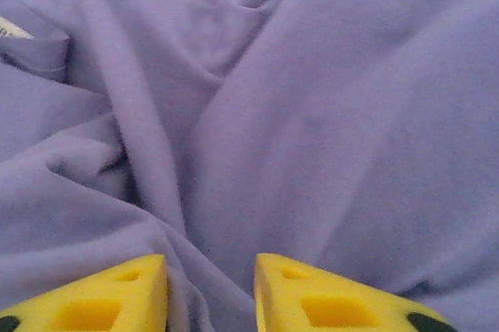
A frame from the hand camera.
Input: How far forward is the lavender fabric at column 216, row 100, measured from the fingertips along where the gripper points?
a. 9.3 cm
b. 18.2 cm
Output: a
